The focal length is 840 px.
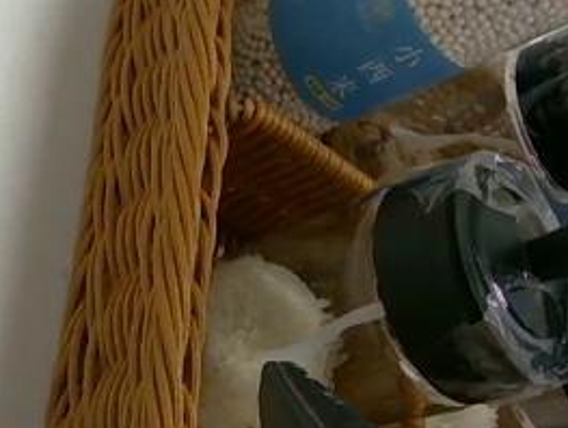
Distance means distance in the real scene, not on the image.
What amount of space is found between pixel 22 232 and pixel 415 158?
0.164m

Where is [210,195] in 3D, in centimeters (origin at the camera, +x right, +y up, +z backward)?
(-2.0, 0.5, -23.1)

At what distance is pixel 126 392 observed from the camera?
0.689 ft

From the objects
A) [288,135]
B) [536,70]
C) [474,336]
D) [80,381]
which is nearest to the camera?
[474,336]

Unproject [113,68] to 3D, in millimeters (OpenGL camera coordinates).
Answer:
(-59, 50, -291)

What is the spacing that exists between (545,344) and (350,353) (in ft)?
0.157

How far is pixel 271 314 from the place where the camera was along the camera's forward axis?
0.828 ft

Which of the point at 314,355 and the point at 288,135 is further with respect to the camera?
the point at 288,135

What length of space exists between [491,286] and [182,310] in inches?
2.86

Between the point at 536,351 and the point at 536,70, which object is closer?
the point at 536,351

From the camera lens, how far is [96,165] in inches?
10.77

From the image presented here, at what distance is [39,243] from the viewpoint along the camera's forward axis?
25.5cm

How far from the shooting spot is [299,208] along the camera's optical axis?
0.979 feet

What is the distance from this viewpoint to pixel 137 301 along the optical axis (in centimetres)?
22.2

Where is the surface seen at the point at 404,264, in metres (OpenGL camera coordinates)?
(0.028, -0.013, -0.210)

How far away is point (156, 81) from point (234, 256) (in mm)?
65

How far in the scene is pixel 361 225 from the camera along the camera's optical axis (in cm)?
22.6

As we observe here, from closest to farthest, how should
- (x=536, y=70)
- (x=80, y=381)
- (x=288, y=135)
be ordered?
(x=80, y=381) < (x=288, y=135) < (x=536, y=70)

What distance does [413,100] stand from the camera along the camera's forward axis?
350mm

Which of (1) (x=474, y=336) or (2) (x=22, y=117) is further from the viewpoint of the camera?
(2) (x=22, y=117)

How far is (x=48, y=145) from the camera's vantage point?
0.271 m

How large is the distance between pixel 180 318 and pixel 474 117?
0.169 metres

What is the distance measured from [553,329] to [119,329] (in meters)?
0.111
